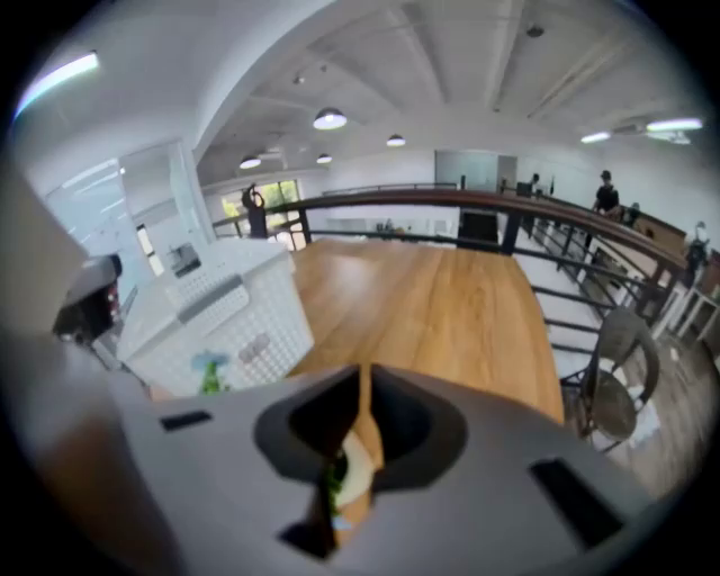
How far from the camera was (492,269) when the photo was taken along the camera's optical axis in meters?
0.492

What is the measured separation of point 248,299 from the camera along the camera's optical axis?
0.184 metres

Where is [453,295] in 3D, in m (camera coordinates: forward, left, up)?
(0.412, -0.232, -0.033)

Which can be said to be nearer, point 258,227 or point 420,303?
point 420,303

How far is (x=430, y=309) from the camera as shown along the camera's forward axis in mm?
383

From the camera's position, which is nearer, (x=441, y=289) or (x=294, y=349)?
(x=294, y=349)

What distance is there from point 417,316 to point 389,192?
667 millimetres

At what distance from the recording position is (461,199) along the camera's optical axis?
625mm

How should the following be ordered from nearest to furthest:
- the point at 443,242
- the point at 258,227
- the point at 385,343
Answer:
the point at 385,343, the point at 443,242, the point at 258,227

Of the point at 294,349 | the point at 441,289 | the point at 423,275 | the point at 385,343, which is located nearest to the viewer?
the point at 294,349

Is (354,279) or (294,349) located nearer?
(294,349)

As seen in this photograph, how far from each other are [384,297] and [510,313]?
0.321 meters

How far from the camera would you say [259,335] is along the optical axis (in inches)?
8.33

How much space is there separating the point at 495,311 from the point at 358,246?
60.3 cm

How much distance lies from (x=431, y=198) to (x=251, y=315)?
797mm

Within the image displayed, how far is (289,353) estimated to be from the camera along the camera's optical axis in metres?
0.271

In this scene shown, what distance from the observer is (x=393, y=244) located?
752 millimetres

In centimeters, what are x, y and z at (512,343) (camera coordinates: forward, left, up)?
(26.4, -29.5, -12.3)

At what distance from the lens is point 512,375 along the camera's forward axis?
214 mm

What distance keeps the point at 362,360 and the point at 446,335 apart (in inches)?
6.82

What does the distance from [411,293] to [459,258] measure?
0.947 feet

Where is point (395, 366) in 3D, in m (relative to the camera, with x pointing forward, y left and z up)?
(0.277, -0.053, -0.148)

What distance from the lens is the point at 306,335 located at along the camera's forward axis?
30.3 centimetres
